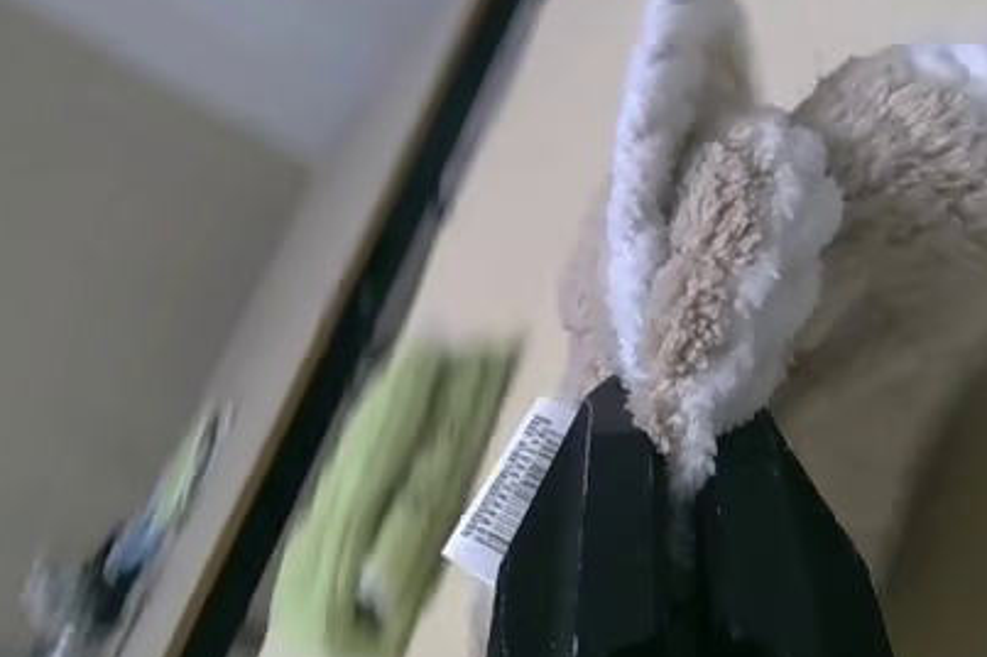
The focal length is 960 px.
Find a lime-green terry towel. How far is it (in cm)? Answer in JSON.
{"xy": [363, 557], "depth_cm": 46.1}
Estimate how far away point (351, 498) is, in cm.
46.9
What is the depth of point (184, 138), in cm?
209.4
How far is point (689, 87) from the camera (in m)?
0.12
